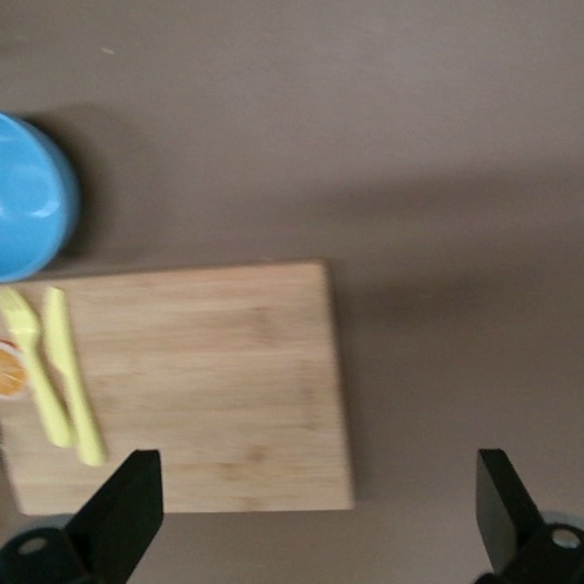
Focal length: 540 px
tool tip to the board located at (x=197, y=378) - 33.0 centimeters
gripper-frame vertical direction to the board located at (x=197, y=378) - down
